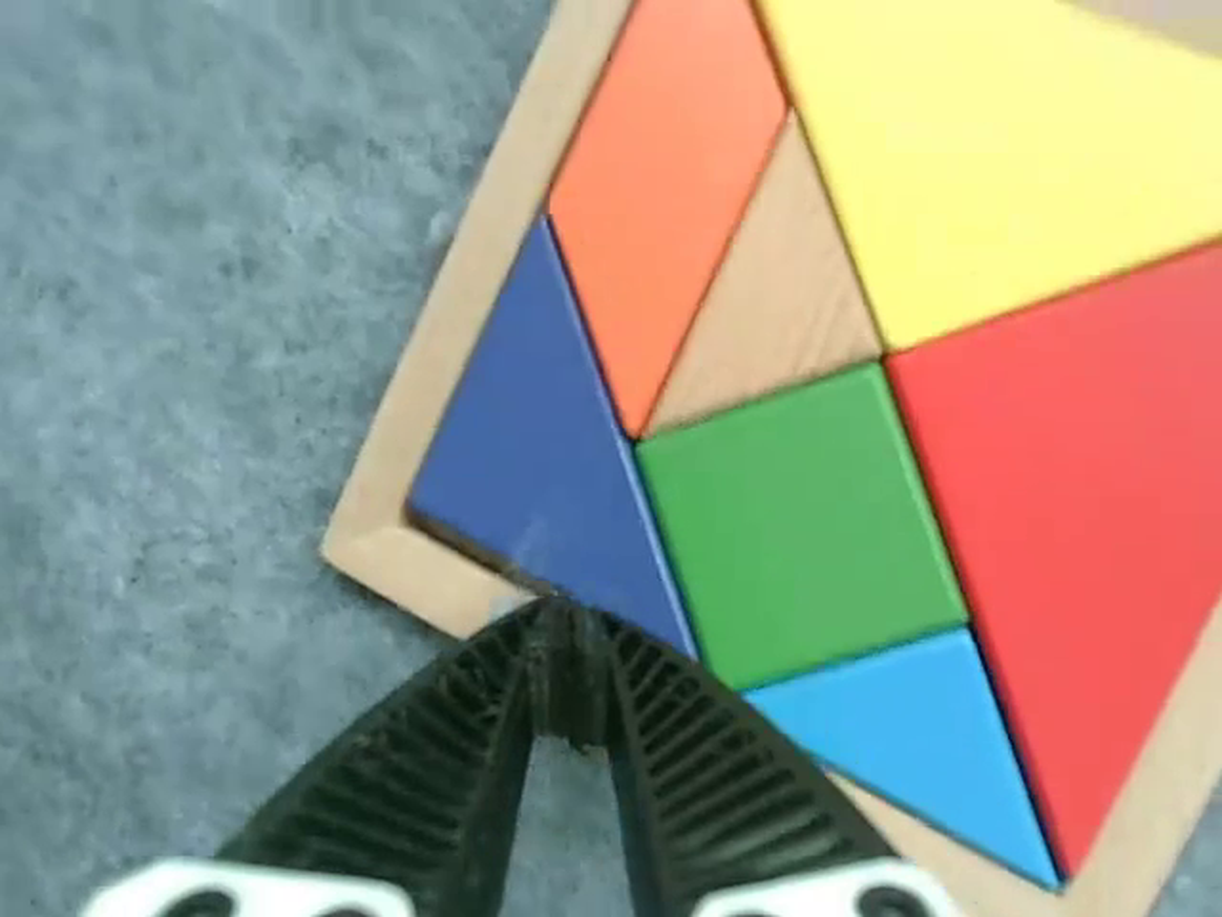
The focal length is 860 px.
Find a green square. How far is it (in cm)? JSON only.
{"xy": [791, 505], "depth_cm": 11.4}
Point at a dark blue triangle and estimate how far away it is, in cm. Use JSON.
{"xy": [527, 469], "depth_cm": 12.1}
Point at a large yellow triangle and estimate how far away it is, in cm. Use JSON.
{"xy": [1020, 151], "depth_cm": 11.1}
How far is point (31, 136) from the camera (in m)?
0.15
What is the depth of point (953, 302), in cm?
11.2
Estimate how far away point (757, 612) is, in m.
0.11
